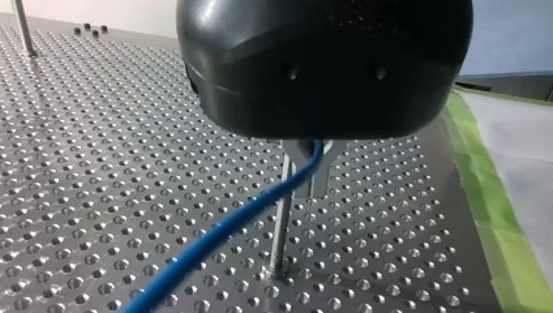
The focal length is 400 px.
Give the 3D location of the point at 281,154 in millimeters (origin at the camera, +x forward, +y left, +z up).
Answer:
(397, 0, 14)

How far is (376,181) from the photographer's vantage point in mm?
373

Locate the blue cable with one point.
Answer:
[222,230]

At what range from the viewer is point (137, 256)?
0.271 m

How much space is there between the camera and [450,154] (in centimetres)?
43.5

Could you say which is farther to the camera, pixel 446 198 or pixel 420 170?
pixel 420 170

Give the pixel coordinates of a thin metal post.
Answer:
[281, 221]

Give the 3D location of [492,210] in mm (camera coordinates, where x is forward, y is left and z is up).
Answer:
(357, -190, -38)

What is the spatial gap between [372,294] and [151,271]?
147 mm

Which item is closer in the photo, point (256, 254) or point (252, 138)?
point (256, 254)

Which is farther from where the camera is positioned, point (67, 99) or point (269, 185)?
point (67, 99)

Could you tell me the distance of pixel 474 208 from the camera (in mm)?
356

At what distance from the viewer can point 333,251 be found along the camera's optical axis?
0.292 meters

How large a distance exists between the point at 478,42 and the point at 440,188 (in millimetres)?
424

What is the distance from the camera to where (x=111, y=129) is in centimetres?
39.9

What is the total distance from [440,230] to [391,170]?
8.6 cm

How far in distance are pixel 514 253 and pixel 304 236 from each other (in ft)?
0.546

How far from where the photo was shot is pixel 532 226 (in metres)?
0.348

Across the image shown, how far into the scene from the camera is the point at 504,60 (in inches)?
25.26
